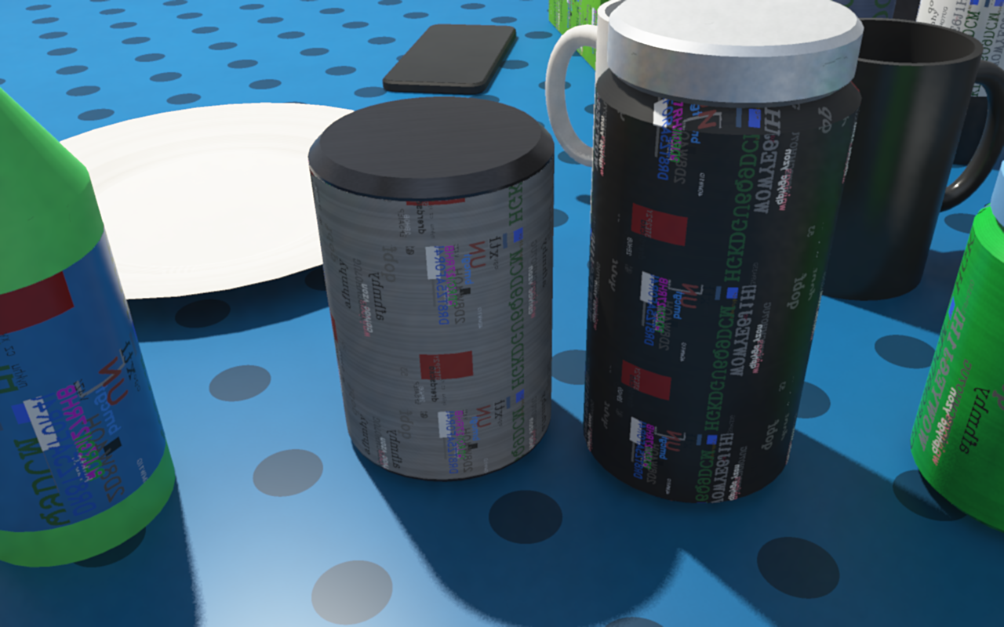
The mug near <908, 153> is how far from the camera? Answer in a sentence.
The distance from the camera to the mug near <908, 153> is 13.9 inches.
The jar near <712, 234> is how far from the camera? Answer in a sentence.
Measured from the camera, the jar near <712, 234> is 9.1 inches away.
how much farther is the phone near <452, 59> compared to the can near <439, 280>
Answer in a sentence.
The depth gap between the can near <439, 280> and the farther phone near <452, 59> is 16.5 inches.
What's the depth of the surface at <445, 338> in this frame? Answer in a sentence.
The surface at <445, 338> is at a depth of 10.4 inches.
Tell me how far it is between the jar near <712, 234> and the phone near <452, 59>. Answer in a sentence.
The vector from the jar near <712, 234> to the phone near <452, 59> has a length of 19.0 inches.
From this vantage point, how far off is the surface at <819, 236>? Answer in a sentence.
The camera is separated from the surface at <819, 236> by 9.4 inches.
